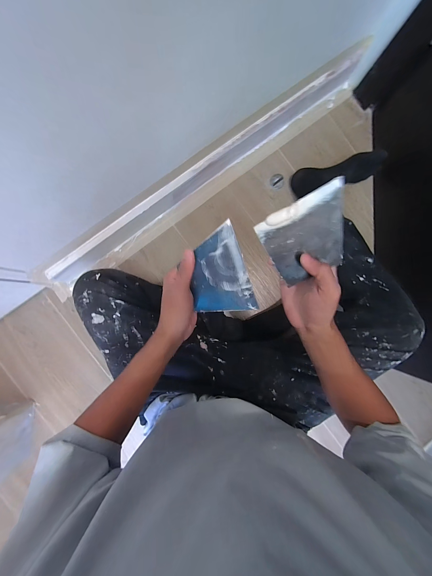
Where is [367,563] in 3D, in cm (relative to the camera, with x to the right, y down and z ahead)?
(11.3, 20.7, 16.9)

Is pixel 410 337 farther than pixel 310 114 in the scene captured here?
No

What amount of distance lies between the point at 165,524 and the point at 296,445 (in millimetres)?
193

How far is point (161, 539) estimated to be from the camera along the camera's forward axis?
0.613ft

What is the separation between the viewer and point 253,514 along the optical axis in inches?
8.07

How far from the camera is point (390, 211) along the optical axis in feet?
2.277

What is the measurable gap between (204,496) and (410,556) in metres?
0.170

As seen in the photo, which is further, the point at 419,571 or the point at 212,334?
the point at 212,334

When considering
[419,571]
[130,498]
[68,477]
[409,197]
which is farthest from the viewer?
[409,197]

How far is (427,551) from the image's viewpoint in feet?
0.579

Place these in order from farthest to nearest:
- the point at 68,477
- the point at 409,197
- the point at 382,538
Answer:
the point at 409,197 → the point at 68,477 → the point at 382,538

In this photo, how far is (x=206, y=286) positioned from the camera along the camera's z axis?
35.2 cm

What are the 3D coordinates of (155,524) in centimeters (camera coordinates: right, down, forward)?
(-5.4, 20.9, 19.9)

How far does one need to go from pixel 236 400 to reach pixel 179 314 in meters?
0.245

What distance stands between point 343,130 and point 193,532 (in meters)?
0.943

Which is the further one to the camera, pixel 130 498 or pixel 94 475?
pixel 94 475

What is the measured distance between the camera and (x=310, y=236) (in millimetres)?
294

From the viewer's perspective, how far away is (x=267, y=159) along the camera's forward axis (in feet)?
2.226

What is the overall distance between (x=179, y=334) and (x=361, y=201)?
0.708 m

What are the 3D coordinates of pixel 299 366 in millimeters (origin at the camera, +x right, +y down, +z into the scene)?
(192, 181, 521)

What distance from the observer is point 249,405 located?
440mm

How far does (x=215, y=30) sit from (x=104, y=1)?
0.720 ft

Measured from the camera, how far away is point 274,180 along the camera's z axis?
668mm
